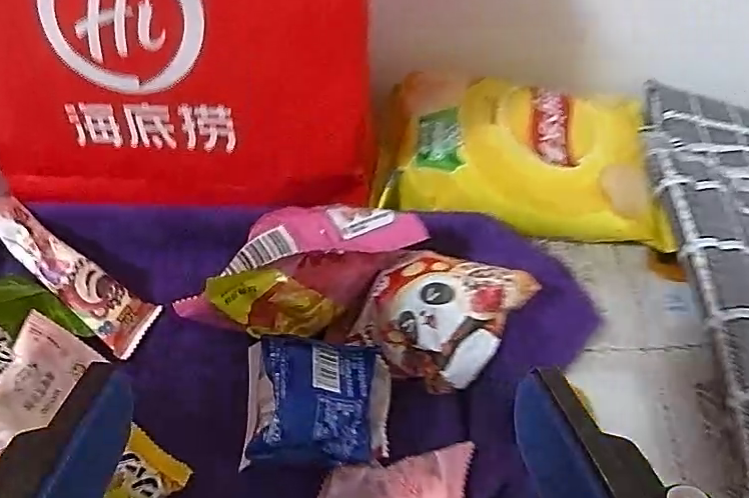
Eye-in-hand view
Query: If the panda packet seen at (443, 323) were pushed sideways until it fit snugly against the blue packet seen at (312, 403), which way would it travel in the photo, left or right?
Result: left
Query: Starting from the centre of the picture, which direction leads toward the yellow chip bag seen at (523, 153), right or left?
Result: right
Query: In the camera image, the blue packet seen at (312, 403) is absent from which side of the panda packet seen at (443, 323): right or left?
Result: right
